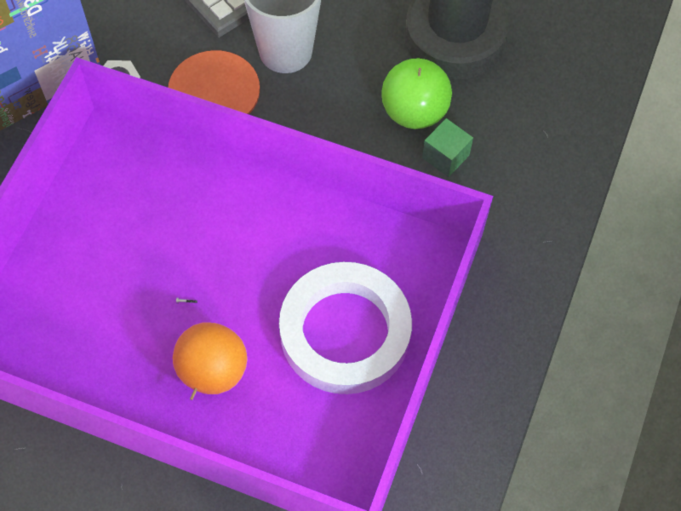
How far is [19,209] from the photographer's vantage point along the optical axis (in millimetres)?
1000

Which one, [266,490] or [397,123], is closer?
[266,490]

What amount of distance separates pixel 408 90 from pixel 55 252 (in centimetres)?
35.5

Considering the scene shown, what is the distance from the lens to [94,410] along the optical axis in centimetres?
87.8

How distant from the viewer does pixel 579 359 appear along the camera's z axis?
5.754 ft

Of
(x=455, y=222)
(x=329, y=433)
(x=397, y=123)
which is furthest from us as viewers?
(x=397, y=123)

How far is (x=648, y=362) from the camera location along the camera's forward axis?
1753 millimetres

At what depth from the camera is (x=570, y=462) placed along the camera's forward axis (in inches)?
66.23

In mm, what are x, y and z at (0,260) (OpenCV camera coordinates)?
(-304, 4, 998)

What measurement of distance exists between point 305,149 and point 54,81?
10.18 inches

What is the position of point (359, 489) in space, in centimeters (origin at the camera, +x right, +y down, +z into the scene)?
(1.6, 19.4, 92.7)

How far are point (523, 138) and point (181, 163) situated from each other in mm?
328

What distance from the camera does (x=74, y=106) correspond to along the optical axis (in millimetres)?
1041

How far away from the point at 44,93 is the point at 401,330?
0.416 metres

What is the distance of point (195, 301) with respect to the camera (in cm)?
99.4

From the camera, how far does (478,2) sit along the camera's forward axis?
1.033 meters

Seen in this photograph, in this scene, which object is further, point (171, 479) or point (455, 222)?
point (455, 222)
